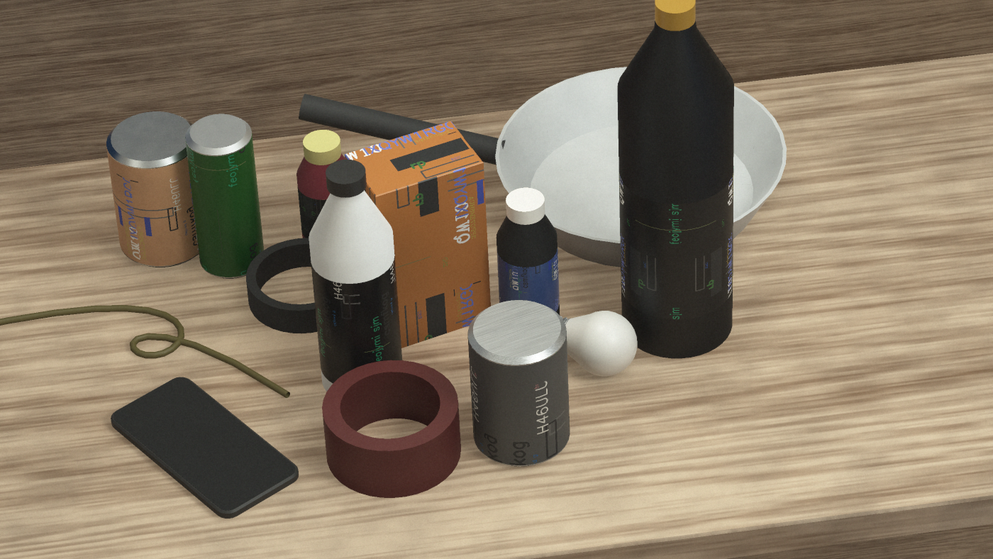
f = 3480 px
What's the camera's distance to the surface at <452, 322> in feet? Just the number.
Answer: 9.1
Find the distance between the can at <224, 194> and the camera. I need it in feet. Just the number.
Answer: 9.1
Can you tell how far the box at <433, 227> is from the camera in feet? Just the number.
Answer: 8.8
Estimate the true distance between the surface at <434, 111> and the bottle at <528, 251>. I need it in feet. Just the number.
Answer: 4.4
Estimate how far from the lens the bottle at <528, 251> is. I need it in feet. Just the number.
Answer: 8.9
what depth is the surface at <485, 237> at
I need it in feet. Just the number.
Answer: 8.9
